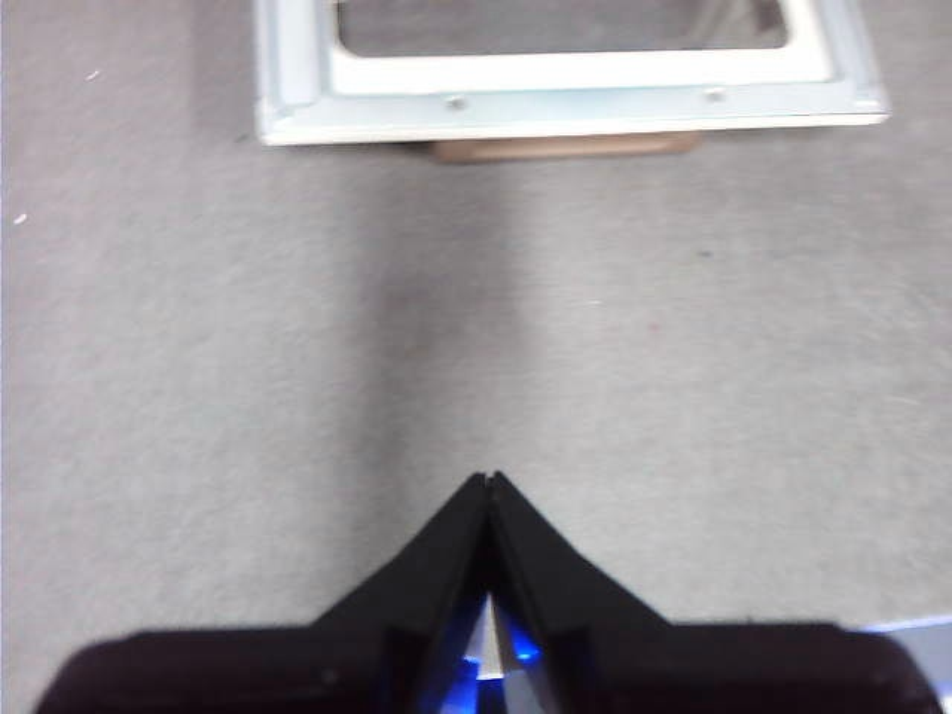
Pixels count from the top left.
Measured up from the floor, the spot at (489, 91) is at 46 millimetres.
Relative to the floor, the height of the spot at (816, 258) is 0 millimetres.
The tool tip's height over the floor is 185 millimetres.
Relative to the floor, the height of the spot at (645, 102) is 46 millimetres.
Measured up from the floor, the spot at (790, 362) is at 0 millimetres.
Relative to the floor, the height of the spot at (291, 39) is 47 millimetres.
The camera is 311 millimetres above the floor.
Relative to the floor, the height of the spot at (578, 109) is 46 millimetres.
